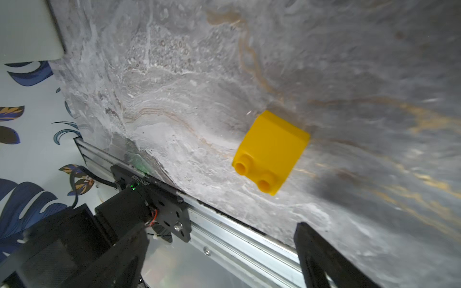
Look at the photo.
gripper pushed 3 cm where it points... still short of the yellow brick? no
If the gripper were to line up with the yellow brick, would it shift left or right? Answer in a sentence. From the hand's current position, the yellow brick is to the right.
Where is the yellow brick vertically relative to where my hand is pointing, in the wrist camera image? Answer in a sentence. Measured in the wrist cam image, the yellow brick's vertical distance from the end effector's aim line is 4.2 cm up.
